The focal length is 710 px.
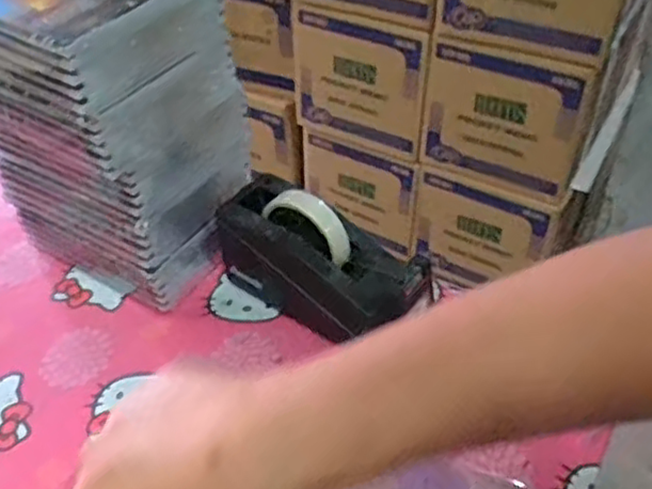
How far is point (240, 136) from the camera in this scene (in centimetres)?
67.2

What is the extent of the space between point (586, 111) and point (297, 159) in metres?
0.743

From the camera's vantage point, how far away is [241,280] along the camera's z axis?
679 millimetres

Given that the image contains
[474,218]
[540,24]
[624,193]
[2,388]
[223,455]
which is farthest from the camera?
[474,218]

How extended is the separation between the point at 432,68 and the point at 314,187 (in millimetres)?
443

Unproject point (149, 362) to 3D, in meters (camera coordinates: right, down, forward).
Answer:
(-0.160, 0.107, 0.638)

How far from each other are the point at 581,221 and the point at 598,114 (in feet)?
0.791

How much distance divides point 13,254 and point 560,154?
988 millimetres

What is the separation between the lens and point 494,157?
1400 millimetres

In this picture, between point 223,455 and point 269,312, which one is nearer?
point 223,455

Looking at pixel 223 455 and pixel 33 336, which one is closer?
pixel 223 455

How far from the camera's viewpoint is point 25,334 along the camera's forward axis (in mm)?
670

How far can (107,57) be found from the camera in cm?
49.9

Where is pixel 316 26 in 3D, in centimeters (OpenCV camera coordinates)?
(-2.0, -44.5, 145.0)

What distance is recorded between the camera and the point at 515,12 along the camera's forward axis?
3.988 feet

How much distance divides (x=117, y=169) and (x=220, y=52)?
5.38 inches

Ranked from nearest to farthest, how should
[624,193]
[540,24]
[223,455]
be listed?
[223,455] < [540,24] < [624,193]

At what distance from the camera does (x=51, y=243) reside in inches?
28.54

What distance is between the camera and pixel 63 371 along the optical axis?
25.11 inches

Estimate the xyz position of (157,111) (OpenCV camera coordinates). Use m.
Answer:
(-0.137, -0.108, 0.575)

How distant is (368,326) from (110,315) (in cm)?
25.7

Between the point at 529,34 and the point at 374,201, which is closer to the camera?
the point at 529,34

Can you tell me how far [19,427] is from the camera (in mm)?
593
